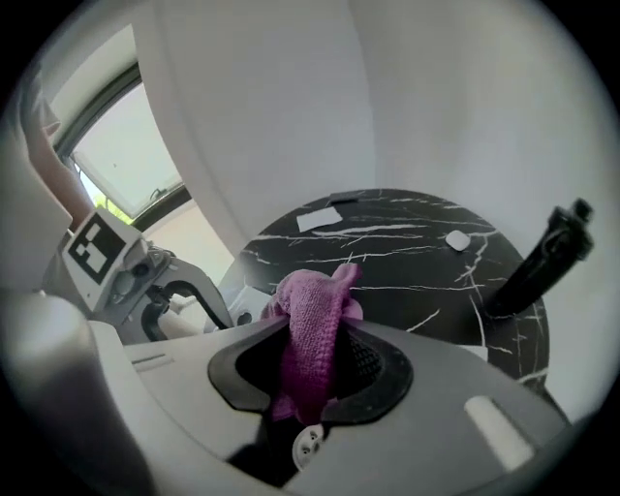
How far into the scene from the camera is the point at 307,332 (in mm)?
81

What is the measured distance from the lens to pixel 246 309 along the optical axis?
7.35 inches

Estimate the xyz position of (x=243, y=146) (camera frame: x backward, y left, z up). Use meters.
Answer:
(-0.535, 0.300, 0.439)

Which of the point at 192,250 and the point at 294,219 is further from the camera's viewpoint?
the point at 192,250

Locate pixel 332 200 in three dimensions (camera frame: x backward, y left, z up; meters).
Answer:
(-0.523, -0.077, 0.172)

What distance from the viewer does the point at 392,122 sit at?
1.966 ft

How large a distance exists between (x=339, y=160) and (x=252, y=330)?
95.3 cm

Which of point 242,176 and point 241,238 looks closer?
point 242,176

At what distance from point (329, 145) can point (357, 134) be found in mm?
211

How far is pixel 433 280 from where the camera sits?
0.23 meters

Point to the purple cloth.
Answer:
[312, 324]

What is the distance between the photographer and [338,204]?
19.75 inches

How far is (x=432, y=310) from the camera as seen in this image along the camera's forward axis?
19.5cm

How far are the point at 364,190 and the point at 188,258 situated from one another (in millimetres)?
1280

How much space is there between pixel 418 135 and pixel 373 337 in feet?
2.97

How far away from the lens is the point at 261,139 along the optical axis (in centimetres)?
55.8

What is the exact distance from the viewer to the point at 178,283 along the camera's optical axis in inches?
4.85

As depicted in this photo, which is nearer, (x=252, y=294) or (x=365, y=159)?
(x=252, y=294)
